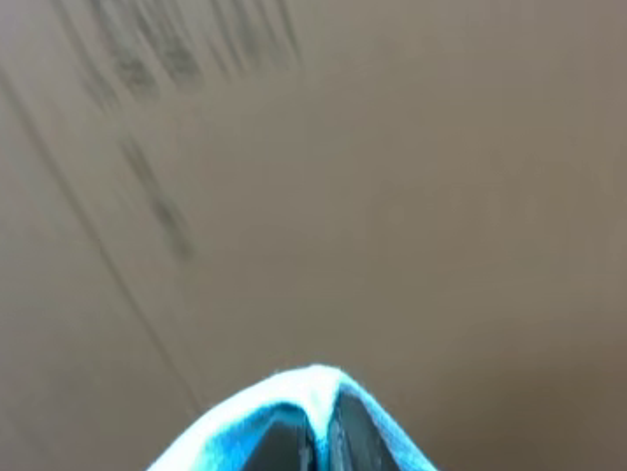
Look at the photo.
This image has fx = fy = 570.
Q: closest to cam between the spot at pixel (243, 338) and the spot at pixel (99, 95)?
A: the spot at pixel (99, 95)
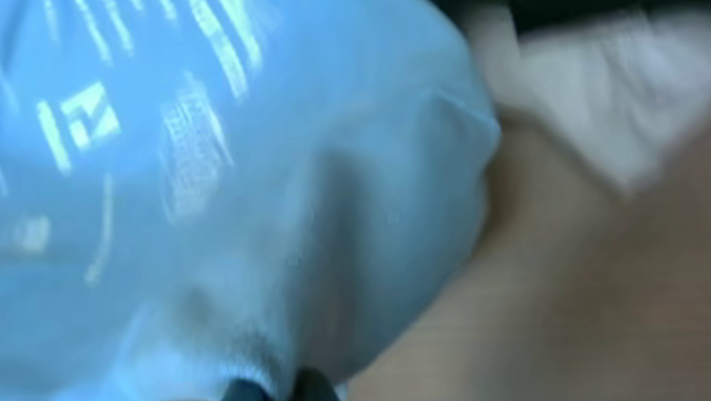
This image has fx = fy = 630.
Q: closest to cam between the spot at pixel (587, 136) and the spot at pixel (442, 384)?
A: the spot at pixel (587, 136)
